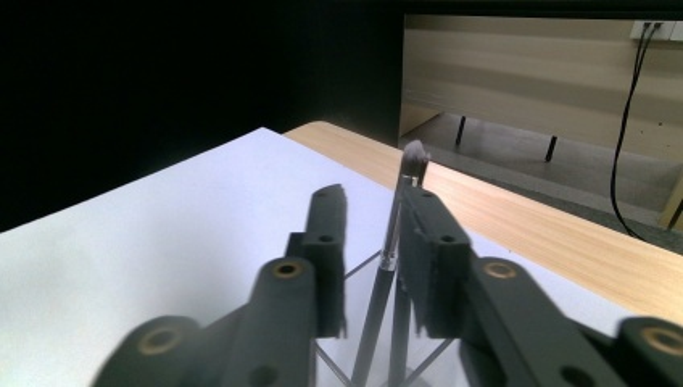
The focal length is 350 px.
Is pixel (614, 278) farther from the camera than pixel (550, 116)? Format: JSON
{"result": false}

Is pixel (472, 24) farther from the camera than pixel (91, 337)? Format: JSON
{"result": true}

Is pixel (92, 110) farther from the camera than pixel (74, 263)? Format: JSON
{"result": true}

